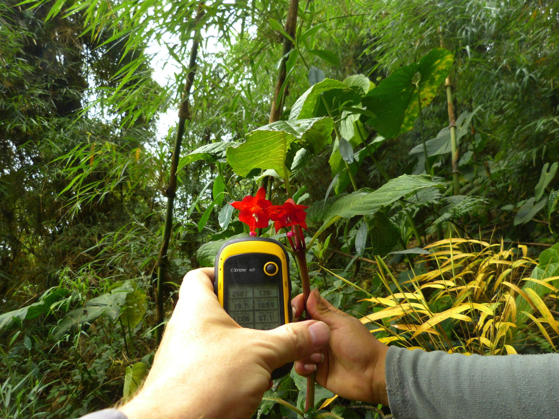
Question: Wider than 2 centimeters? I mean the handheld gps device.
Answer: yes

Question: How long would the handheld gps device be if I held it up to a ruler? Round it.
Answer: about 11 centimeters

